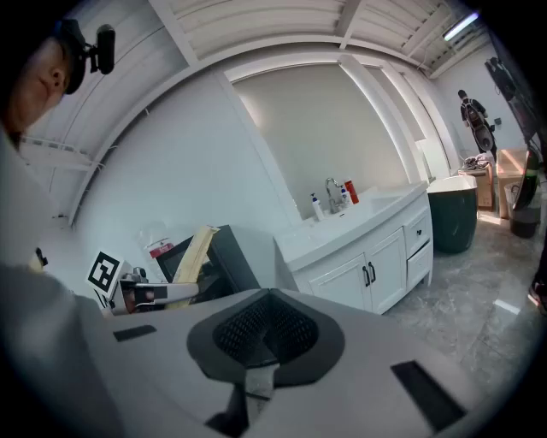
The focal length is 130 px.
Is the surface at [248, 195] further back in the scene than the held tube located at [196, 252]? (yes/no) yes
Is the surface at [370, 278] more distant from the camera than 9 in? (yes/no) yes
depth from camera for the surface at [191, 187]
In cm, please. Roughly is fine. 93 cm
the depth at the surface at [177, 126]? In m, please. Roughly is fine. 0.87 m
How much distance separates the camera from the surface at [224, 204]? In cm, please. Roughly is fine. 95 cm
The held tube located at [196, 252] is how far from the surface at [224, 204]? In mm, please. 798 mm
